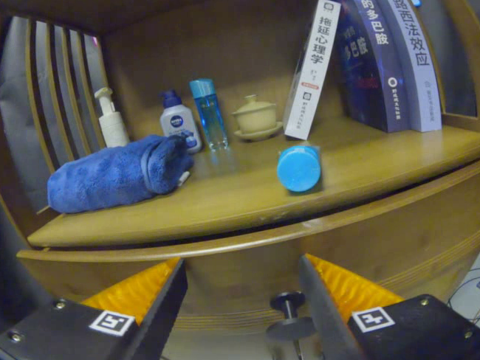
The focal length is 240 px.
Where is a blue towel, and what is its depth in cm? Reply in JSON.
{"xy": [130, 172], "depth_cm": 21.7}
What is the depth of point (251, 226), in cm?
16.1
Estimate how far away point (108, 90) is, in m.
0.369
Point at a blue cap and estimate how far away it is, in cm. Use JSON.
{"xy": [297, 169], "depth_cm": 16.7}
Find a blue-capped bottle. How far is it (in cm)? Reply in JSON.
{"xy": [201, 86], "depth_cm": 37.7}
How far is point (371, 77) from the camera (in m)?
0.271
